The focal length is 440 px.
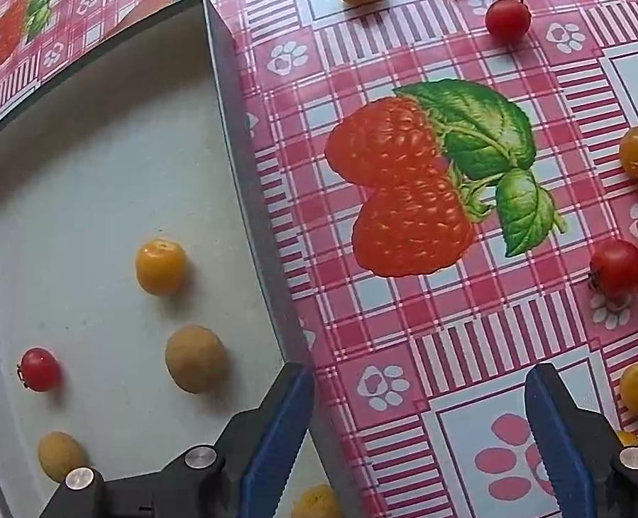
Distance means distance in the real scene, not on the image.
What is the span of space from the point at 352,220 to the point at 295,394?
0.086 meters

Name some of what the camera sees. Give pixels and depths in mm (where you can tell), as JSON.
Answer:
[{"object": "yellow cherry tomato", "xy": [160, 266], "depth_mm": 167}, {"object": "small red tomato", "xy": [40, 368]}]

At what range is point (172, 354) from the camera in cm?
16.0

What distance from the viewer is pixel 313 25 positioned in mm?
189

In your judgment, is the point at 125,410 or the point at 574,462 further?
the point at 125,410

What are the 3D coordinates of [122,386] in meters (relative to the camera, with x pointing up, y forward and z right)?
(-0.058, 0.188, -0.096)

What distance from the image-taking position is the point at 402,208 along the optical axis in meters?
0.169

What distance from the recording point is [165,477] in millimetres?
73

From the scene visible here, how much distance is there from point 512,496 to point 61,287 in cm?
23.4

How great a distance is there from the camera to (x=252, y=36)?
197 mm

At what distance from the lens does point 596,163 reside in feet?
0.501

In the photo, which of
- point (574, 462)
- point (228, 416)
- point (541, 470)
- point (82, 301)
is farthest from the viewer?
point (82, 301)

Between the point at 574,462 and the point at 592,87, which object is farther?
the point at 592,87

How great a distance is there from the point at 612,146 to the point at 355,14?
0.435 ft

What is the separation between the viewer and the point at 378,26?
181 mm

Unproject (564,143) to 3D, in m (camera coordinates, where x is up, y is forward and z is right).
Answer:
(0.049, 0.157, 0.100)

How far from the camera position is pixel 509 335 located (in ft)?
0.506

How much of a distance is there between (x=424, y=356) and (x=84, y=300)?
0.164m
